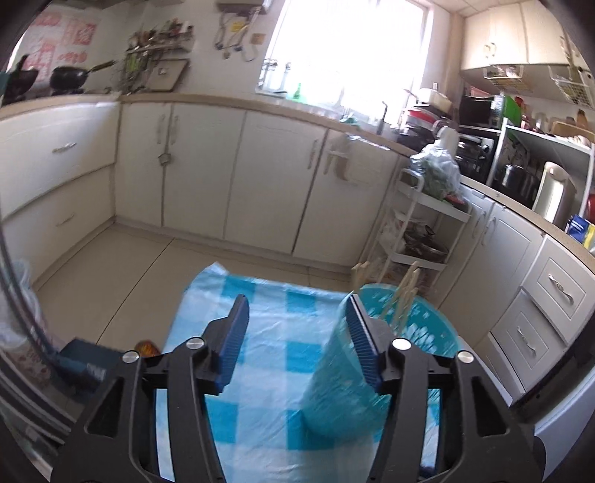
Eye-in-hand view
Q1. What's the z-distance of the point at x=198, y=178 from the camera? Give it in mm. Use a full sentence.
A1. Measured from the camera, the point at x=198, y=178 is 999 mm away.

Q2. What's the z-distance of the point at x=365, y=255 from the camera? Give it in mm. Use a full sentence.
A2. Measured from the camera, the point at x=365, y=255 is 1176 mm away.

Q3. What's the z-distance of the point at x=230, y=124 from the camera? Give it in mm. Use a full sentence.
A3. Measured from the camera, the point at x=230, y=124 is 891 mm away.

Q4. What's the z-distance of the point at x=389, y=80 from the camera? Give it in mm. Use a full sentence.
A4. Measured from the camera, the point at x=389, y=80 is 1248 mm away.

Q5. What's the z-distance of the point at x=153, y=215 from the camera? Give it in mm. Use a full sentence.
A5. Measured from the camera, the point at x=153, y=215 is 1081 mm away.

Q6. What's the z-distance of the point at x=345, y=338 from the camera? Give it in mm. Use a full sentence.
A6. Measured from the camera, the point at x=345, y=338 is 151 mm away.

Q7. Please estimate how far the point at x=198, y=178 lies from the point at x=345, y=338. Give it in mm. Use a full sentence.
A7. The real-world distance between the point at x=198, y=178 and the point at x=345, y=338 is approximately 1054 mm.

